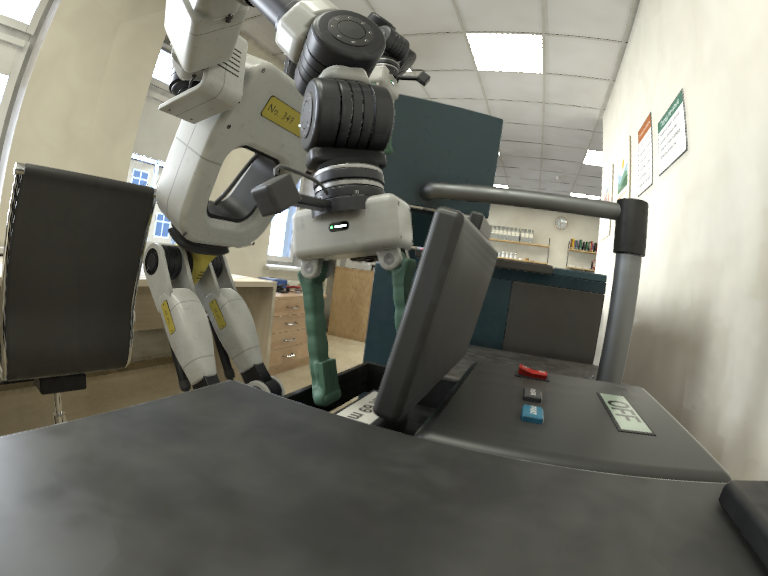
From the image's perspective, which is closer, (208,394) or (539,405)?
(208,394)

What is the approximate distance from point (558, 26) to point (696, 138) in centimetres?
162.9

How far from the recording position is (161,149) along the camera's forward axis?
2.511 meters

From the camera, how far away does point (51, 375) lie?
0.861 meters

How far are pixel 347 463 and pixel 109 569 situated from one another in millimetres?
112

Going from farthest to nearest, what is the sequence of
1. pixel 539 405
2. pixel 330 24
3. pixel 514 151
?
pixel 514 151 → pixel 330 24 → pixel 539 405

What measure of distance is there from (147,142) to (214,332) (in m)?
2.110

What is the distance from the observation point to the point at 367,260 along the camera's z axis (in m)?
0.375

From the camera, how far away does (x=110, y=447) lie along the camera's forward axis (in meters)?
0.128

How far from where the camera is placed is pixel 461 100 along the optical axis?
3.733m

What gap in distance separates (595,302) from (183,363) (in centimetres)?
124.5

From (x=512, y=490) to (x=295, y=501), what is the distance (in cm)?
9.3

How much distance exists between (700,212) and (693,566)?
1.488 metres

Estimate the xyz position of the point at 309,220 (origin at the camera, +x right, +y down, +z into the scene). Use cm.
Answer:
(-6.4, -5.8, 32.9)

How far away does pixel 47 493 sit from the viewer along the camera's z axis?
0.278 feet

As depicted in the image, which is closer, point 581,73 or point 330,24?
point 330,24

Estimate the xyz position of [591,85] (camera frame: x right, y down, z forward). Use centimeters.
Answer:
(183.1, -178.7, 279.3)

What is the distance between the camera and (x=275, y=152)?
991 millimetres

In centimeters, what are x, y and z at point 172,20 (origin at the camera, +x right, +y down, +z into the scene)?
(-37.7, -47.7, 51.1)

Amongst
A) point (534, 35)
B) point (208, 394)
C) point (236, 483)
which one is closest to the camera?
point (236, 483)

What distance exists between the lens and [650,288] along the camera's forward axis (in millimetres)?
1632

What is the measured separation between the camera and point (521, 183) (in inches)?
261.12

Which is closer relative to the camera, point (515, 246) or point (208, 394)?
point (208, 394)
